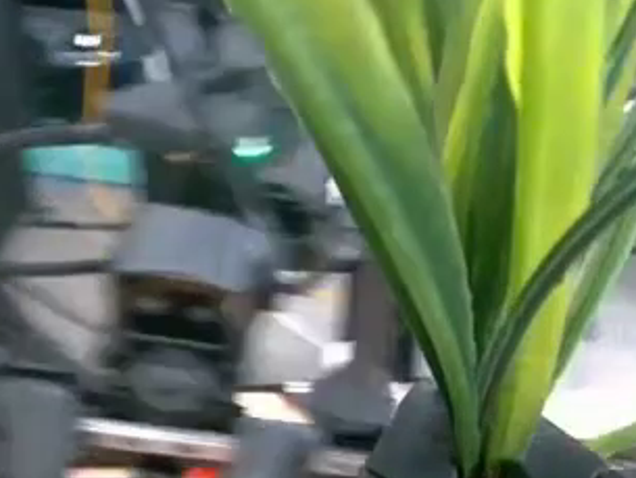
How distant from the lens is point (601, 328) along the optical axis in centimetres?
260.0

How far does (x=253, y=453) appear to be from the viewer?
260 mm

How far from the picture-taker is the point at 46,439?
0.836 feet

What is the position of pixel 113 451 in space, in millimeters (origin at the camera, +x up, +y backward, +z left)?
(-83, -268, 78)

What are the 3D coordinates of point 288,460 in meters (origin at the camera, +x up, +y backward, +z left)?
(-0.087, -0.262, 0.011)

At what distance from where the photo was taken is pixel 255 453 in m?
0.26

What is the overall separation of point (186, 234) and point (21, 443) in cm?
9.3

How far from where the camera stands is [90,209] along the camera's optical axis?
329.8 cm

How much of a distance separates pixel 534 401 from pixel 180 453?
0.698 ft

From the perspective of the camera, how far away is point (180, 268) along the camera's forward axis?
0.808 ft

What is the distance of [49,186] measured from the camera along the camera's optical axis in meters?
3.49

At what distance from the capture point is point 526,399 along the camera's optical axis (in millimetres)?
83

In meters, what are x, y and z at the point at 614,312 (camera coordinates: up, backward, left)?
(-0.307, -2.714, -1.256)

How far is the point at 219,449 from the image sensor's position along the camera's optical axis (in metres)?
0.27
